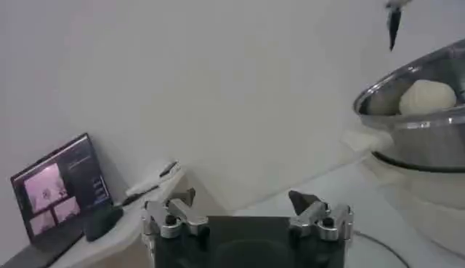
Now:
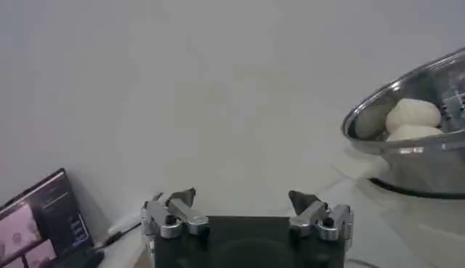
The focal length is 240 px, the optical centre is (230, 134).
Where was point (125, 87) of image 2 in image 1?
[146, 58]
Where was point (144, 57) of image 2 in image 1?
[165, 29]
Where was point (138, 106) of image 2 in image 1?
[157, 77]
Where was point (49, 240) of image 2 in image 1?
[74, 197]
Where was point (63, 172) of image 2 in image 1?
[87, 136]
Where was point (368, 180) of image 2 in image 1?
[372, 153]
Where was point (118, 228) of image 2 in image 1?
[135, 190]
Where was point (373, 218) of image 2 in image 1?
[377, 196]
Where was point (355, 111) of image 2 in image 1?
[369, 91]
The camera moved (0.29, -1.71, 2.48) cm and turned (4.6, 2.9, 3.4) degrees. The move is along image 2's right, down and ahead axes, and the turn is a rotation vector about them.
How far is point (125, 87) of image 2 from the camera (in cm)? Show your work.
In image 1: (146, 58)
Lens distortion: small
With the camera's turn undone = (146, 58) rotated by (-4.6, -2.9, -3.4) degrees = (130, 83)
Shift in x = 130 - 125 = 5 px, too small to triangulate
Estimated depth ≈ 67.6 cm
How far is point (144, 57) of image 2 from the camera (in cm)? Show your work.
In image 1: (165, 29)
Lens distortion: small
With the camera's turn undone = (165, 29) rotated by (-4.6, -2.9, -3.4) degrees = (148, 54)
Shift in x = 148 - 144 = 4 px, too small to triangulate
Estimated depth ≈ 65.4 cm
